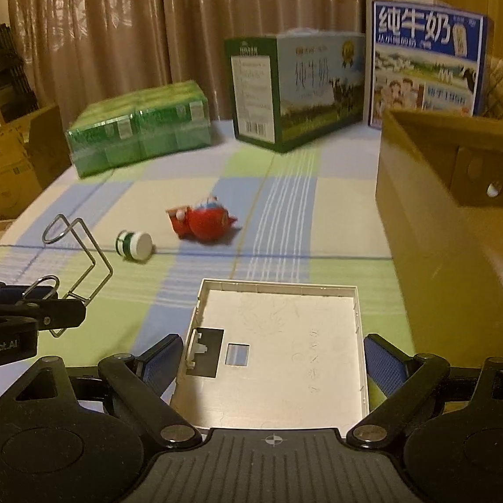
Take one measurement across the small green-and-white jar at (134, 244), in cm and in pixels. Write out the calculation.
Physical size ≈ 3.3 cm
Edge pixels: (133, 262), (135, 231)
Size in pixels = √((135 - 133)² + (262 - 231)²) = 31 px
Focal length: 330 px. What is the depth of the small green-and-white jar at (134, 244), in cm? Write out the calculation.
Distance = focal length · physical size / size in pixels = 330 · 3.3 / 31 = 35.1 cm
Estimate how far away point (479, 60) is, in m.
0.394
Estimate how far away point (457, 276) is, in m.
0.163
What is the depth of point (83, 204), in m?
0.455
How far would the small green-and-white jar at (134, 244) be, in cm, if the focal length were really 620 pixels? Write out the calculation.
Distance = focal length · physical size / size in pixels = 620 · 3.3 / 31 = 66.0 cm
